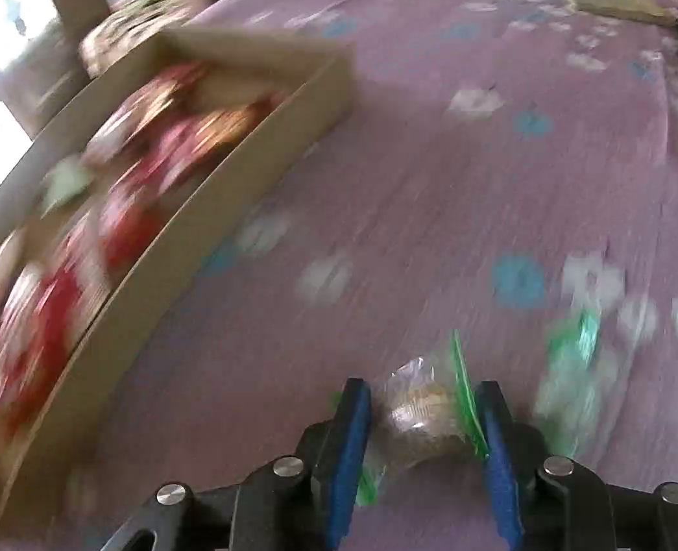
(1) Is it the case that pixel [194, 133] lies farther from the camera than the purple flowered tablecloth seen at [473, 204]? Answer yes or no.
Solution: yes
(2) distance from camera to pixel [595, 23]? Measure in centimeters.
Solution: The camera is separated from pixel [595, 23] by 22.2 cm.
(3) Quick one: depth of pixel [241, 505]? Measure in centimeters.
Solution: The estimated depth of pixel [241, 505] from the camera is 6.6 cm.
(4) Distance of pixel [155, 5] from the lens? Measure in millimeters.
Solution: Pixel [155, 5] appears at a camera distance of 1605 mm.
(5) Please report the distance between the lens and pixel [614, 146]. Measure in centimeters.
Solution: In camera coordinates, pixel [614, 146] has a depth of 15.5 cm.
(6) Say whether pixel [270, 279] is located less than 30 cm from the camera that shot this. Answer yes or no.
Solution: yes
